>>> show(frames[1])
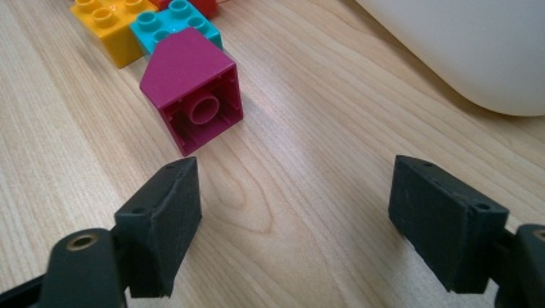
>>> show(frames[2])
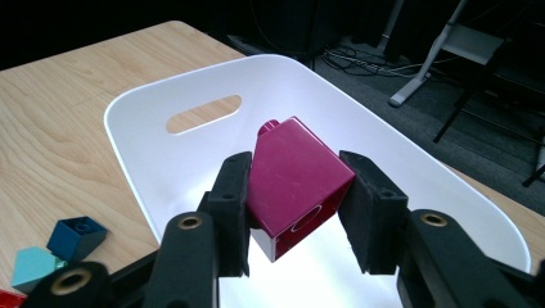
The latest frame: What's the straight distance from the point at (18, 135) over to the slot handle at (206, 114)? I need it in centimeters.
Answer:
about 24.3 cm
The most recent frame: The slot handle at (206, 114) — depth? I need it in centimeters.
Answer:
about 42.8 cm
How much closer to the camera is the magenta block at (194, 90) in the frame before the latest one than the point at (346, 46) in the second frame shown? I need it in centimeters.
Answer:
199.3 cm
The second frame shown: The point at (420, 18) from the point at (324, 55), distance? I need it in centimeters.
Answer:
about 64.4 cm
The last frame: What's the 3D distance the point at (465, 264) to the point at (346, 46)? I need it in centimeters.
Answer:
about 226.6 cm
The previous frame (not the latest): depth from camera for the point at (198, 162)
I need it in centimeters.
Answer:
about 11.4 cm
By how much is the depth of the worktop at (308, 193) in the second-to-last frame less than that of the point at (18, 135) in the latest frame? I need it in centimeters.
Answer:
25.5 cm
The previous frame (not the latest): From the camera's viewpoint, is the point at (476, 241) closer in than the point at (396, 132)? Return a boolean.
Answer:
true
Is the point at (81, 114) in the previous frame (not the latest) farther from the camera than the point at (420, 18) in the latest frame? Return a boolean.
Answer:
false
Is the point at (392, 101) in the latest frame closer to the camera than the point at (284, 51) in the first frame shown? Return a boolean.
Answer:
false
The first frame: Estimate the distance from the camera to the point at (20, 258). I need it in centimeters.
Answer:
about 9.5 cm
